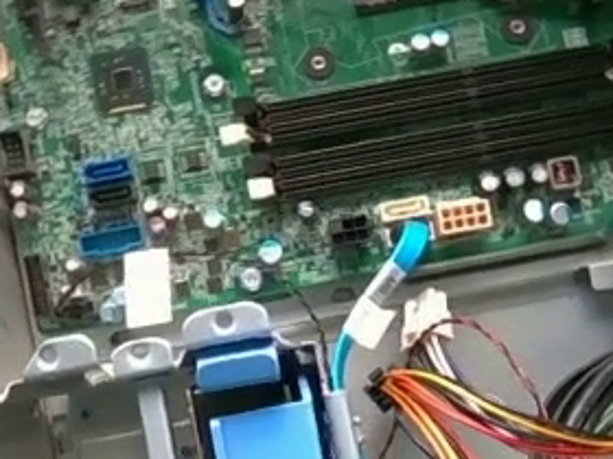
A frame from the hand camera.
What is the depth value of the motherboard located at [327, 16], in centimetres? 32.8 centimetres
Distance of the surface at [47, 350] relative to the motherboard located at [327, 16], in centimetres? 19.5 centimetres
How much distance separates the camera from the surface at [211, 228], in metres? 0.314 metres
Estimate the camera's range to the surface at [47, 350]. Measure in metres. 0.173 metres
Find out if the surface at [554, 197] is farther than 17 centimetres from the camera Yes
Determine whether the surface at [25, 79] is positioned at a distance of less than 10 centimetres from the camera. No
